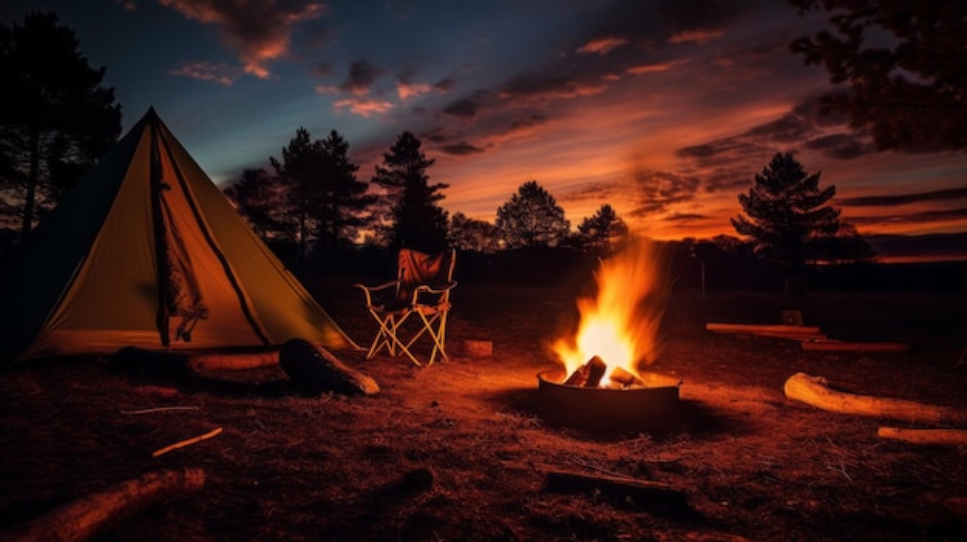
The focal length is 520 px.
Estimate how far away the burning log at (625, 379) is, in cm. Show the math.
Edge pixels: (608, 374), (643, 385)
Physical size: about 29.3 cm
Size in the image = sqrt((643 - 608)^2 + (385 - 374)^2) = 37 px
Distance from the camera = focal length * physical size / size in the image = 520 * 29.3 / 37 = 411.8 cm
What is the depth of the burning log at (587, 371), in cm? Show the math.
Edge pixels: (566, 385), (599, 356)
Physical size: about 34.5 cm
Size in the image = sqrt((599 - 566)^2 + (385 - 356)^2) = 44 px
Distance from the camera = focal length * physical size / size in the image = 520 * 34.5 / 44 = 407.7 cm
